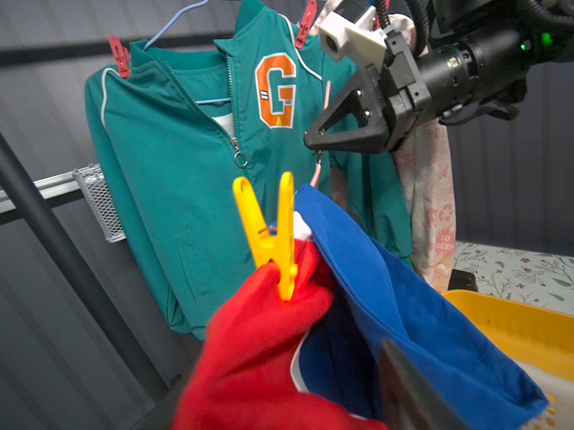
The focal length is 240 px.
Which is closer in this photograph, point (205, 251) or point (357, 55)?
point (357, 55)

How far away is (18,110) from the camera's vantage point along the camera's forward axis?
0.404 metres

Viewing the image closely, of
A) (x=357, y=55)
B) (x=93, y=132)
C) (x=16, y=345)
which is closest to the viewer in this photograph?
(x=357, y=55)

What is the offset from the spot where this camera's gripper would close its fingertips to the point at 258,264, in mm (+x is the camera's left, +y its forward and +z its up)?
(20, 30, 27)

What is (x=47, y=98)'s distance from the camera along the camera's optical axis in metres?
0.420

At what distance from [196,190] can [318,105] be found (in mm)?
218

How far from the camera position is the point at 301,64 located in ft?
1.156

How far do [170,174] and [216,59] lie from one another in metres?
0.176

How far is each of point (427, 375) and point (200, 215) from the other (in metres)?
0.327

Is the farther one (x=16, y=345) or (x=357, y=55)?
(x=16, y=345)

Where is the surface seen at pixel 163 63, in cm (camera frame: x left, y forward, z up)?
(15.5, 31.2, 18.0)

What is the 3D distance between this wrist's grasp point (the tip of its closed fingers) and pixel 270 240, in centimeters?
4.9

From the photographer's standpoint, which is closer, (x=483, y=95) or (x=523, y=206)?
(x=483, y=95)

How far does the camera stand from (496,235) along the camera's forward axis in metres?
0.649

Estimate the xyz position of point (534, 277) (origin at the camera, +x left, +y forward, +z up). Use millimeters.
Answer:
(-521, 479, -123)

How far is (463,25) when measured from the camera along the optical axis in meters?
0.200

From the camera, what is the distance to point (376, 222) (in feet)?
1.309

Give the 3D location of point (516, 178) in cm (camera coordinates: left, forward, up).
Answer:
(-56.8, 56.7, 8.5)

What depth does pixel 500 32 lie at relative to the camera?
0.627 feet

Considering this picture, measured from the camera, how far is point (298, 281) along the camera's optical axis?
0.114m

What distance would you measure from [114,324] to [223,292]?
0.131 meters

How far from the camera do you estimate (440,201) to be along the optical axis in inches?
13.64

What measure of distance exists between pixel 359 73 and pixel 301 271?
192 millimetres

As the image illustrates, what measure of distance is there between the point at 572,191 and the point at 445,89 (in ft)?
1.894

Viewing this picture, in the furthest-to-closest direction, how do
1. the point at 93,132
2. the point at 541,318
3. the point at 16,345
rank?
the point at 16,345 → the point at 541,318 → the point at 93,132

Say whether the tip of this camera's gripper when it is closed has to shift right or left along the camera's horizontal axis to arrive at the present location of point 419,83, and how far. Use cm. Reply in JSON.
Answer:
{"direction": "right", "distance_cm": 9.9}

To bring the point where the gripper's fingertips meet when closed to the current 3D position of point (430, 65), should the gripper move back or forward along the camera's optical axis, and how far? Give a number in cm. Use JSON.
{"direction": "forward", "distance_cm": 10.7}
